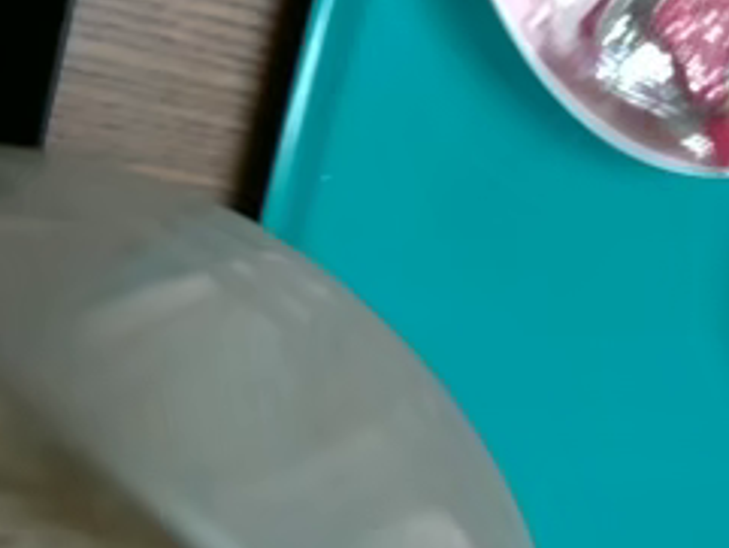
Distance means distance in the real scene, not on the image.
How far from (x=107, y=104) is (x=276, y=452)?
162mm

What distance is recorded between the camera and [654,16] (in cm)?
22.1

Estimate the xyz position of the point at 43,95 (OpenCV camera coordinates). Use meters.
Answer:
(-0.061, -0.034, 0.206)

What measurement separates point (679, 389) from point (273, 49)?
0.541ft

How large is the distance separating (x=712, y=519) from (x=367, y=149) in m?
0.184

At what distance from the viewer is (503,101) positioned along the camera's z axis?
0.252 meters

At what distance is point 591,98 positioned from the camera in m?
0.231

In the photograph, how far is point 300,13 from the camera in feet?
0.738

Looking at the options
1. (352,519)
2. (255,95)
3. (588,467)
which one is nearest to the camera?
(352,519)

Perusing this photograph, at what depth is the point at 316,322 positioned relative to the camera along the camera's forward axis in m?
0.088

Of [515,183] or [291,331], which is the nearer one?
[291,331]

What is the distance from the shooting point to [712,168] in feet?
0.794

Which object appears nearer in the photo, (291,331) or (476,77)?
(291,331)

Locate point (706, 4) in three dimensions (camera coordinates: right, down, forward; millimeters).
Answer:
(80, -63, 221)

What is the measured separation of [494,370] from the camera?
27.1cm

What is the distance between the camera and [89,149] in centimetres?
21.7

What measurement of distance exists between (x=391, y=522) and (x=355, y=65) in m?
0.175

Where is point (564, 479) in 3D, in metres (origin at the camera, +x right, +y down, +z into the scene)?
(0.060, 0.062, 0.291)

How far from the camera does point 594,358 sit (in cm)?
28.4

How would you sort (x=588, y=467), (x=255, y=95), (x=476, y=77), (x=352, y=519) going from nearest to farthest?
(x=352, y=519) < (x=255, y=95) < (x=476, y=77) < (x=588, y=467)

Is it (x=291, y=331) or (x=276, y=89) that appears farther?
(x=276, y=89)

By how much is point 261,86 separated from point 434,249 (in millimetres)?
60
